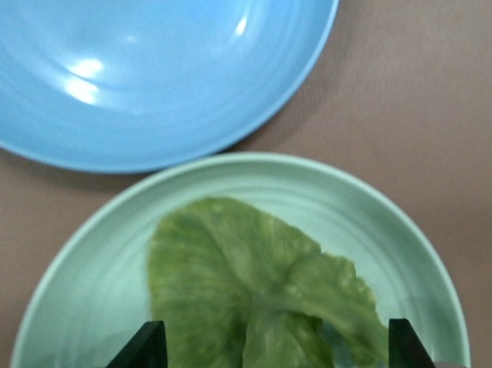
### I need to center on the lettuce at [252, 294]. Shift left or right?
left

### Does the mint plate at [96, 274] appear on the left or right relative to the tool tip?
left

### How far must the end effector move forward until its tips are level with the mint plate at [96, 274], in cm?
1.1

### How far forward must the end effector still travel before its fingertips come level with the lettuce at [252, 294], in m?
0.007

